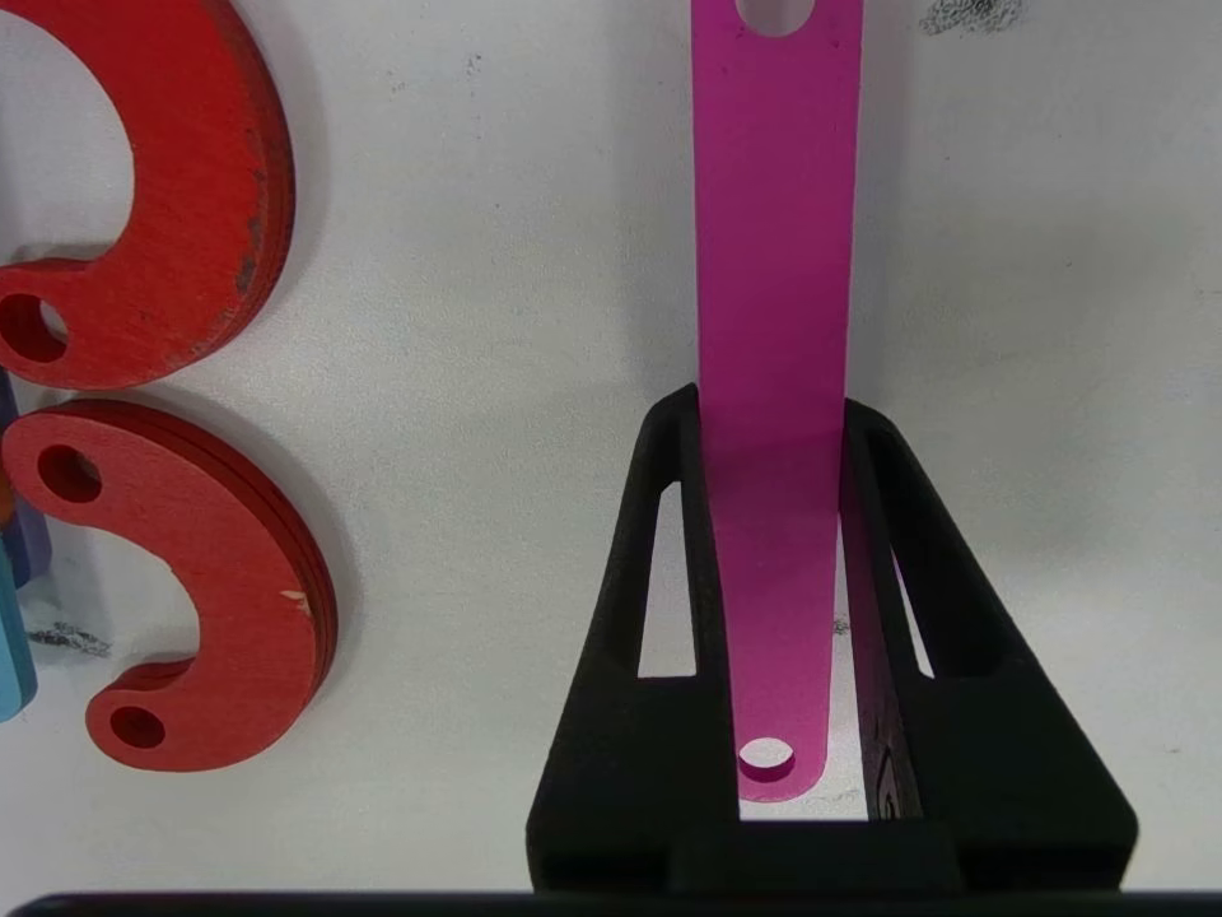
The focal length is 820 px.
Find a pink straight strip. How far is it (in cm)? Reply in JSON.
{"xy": [774, 84], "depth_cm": 9.1}
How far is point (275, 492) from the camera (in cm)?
13.3
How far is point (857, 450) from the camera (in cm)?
10.7
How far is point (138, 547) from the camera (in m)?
0.139
